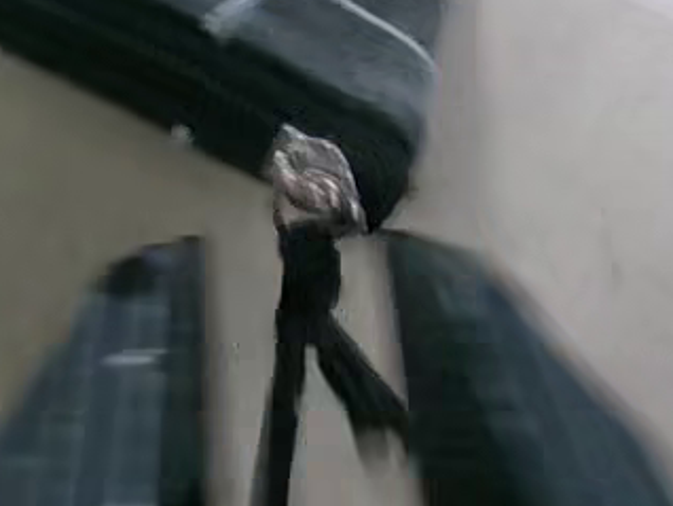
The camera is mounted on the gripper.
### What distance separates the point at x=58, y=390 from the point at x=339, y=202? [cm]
About 3.9 centimetres.

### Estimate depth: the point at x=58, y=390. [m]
Its depth is about 0.065 metres.

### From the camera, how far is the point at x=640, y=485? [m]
Roughly 0.071 metres from the viewpoint.

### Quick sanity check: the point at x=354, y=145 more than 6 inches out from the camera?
No

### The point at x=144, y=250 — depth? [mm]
The camera is 85 millimetres from the point at x=144, y=250.

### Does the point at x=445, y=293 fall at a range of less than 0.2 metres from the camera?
Yes

